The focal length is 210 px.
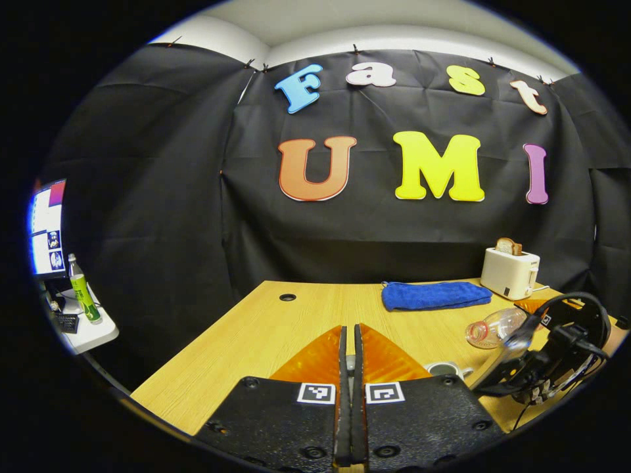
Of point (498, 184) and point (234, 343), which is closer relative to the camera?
point (234, 343)

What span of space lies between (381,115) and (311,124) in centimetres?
28.7

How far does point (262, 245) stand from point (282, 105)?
0.730m

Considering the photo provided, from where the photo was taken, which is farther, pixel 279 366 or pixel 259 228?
pixel 259 228

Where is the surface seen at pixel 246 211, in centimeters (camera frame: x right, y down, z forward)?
(-28.3, -11.2, 81.6)

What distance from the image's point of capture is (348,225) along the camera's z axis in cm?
71.2

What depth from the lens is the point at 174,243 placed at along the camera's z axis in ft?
2.064

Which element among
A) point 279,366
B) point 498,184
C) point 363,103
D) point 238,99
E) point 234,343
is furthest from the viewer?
point 238,99

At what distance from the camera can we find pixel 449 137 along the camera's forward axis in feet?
1.942

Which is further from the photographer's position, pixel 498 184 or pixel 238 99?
pixel 238 99

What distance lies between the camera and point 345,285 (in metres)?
0.724

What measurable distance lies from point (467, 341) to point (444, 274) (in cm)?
39.3

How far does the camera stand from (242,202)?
31.66 inches

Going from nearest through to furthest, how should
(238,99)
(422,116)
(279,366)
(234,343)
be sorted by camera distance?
(279,366)
(234,343)
(422,116)
(238,99)

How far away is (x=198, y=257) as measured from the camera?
71.4 centimetres

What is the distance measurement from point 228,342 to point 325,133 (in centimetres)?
84.7

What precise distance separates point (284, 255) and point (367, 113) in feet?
2.380

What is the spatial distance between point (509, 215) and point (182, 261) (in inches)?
48.83

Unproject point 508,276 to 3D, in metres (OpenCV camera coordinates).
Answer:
(0.576, 0.140, 0.425)

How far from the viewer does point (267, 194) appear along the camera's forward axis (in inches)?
30.71

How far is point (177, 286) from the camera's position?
0.630 meters

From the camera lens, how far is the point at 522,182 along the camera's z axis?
1.609ft

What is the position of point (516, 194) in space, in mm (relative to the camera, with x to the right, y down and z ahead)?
(759, -196, 513)
